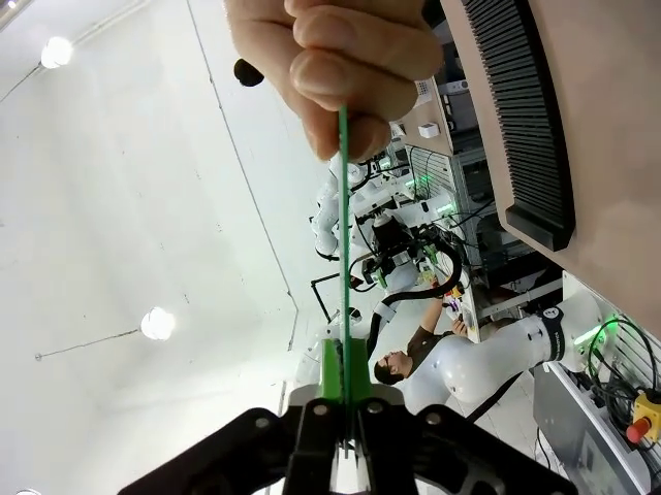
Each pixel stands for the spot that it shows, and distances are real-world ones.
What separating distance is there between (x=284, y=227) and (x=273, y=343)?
1739mm

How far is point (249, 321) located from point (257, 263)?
0.991 meters

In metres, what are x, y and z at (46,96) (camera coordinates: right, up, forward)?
(-4.321, 2.423, 4.037)

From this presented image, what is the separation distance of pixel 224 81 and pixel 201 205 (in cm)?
184.1

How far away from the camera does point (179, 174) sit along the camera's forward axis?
16.244 feet

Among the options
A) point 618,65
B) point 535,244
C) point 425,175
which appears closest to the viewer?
point 618,65

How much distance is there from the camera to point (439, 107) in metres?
1.503

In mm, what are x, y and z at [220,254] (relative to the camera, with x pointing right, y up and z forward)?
(-1700, 32, 5468)

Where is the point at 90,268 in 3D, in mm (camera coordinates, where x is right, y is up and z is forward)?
(-3707, -189, 4852)

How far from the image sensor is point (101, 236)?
487.3cm

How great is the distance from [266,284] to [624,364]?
5.454 meters

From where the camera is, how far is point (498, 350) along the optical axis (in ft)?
2.284

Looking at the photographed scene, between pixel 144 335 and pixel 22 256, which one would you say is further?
pixel 144 335

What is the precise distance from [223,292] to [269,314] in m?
0.826

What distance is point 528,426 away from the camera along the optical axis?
2663mm

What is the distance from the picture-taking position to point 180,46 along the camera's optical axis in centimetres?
445.0

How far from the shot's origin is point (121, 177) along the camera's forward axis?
15.444 ft

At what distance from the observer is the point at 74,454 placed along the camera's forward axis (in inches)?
132.86

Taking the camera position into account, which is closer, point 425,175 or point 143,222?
point 425,175

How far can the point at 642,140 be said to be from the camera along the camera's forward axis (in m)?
0.290

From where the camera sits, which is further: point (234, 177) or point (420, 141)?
point (234, 177)

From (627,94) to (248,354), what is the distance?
5.221m

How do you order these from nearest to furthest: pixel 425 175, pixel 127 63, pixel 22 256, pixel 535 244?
pixel 535 244
pixel 425 175
pixel 22 256
pixel 127 63
